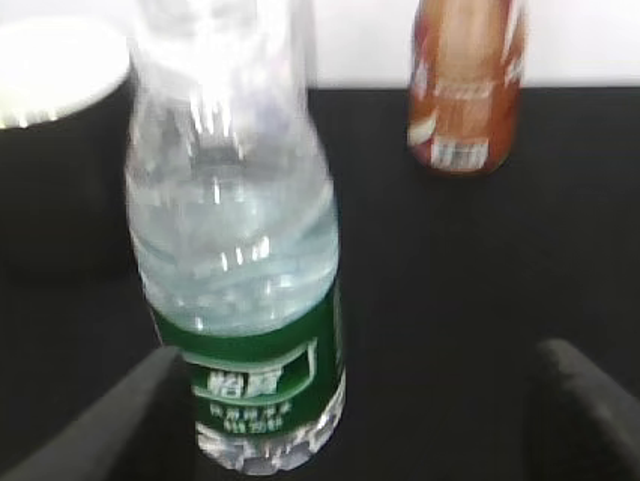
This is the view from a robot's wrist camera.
I'd like the distance from the camera to pixel 600,396. Give it in millimeters. From the look of it, pixel 600,396 is 95 millimeters from the camera.
distance camera the cestbon at pixel 235,238
Give it in millimeters. The camera is separated from the cestbon at pixel 235,238 by 167 millimeters.
What depth would a depth sensor at the camera report for pixel 585,444? Give it in millimeters. Seen from the camera, pixel 585,444 lies at a depth of 91 millimeters.
Compare the depth of pixel 592,390 and pixel 607,38. Which is farther? In terms of distance to the camera, between pixel 592,390 and pixel 607,38 the larger belongs to pixel 607,38.
Pixel 281,283 — depth? Give it in millimeters. The depth of pixel 281,283 is 172 millimeters.
Which has more distance from the camera: pixel 185,471 or pixel 317,353? In terms of distance to the camera, between pixel 317,353 and pixel 185,471 the larger belongs to pixel 317,353.
